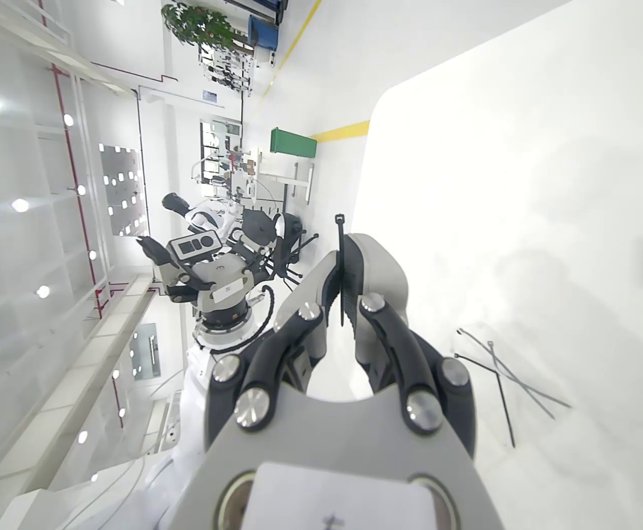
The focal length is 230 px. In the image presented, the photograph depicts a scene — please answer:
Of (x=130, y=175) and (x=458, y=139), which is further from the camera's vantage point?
(x=130, y=175)

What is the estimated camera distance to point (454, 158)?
25.1cm

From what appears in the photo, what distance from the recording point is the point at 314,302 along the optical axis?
0.307 ft

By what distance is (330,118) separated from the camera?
2.132 meters

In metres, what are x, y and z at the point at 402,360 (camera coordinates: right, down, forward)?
(0.025, 0.029, 0.068)

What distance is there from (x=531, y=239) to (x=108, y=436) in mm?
7955

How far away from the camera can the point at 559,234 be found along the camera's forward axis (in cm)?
16.8

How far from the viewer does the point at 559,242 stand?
16.9 centimetres

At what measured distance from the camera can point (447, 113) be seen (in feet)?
0.848

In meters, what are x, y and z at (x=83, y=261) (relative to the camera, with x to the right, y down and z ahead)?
(-5.514, -0.117, 5.800)

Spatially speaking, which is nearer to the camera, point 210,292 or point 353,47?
point 210,292

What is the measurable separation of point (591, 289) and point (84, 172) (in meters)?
8.016

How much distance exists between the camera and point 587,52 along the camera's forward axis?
0.470 ft

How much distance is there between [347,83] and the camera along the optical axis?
5.960ft

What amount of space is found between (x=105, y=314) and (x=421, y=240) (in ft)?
27.305

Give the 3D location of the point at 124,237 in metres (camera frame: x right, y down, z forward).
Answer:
(-5.188, -0.773, 6.452)

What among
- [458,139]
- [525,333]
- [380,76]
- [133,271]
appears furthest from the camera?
[133,271]

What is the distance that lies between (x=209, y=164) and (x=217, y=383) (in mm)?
7045

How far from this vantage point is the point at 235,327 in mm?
333

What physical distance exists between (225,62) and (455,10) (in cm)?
563.7

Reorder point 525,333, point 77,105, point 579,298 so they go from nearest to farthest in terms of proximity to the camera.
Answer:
point 579,298, point 525,333, point 77,105

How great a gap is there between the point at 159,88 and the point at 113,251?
428.7 cm
